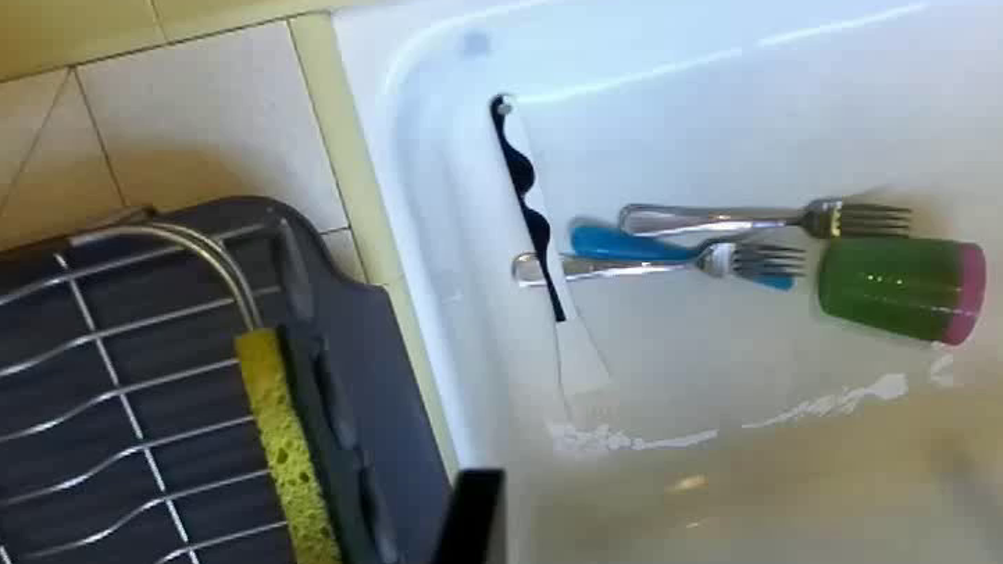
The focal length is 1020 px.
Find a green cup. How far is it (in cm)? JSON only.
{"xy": [899, 285], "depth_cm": 63.1}
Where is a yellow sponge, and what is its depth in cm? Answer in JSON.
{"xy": [257, 343], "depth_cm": 40.5}
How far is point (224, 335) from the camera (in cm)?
48.1
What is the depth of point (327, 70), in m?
0.544
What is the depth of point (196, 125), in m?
0.545
